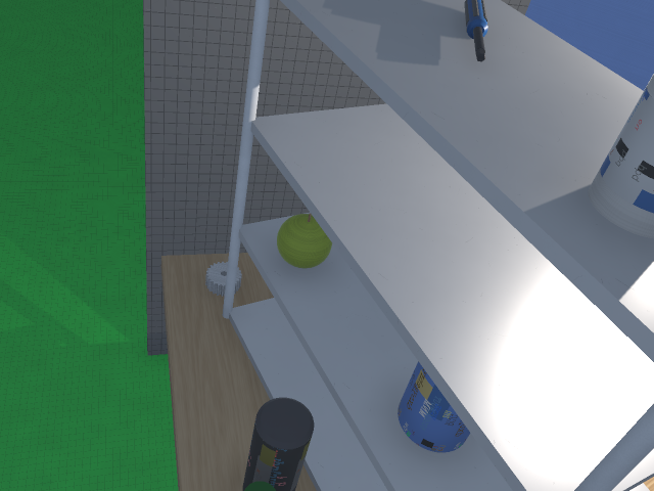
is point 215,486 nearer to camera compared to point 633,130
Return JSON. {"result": false}
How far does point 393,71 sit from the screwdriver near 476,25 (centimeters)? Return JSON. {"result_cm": 10.8}
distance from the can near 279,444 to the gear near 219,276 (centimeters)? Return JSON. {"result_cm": 33.8}
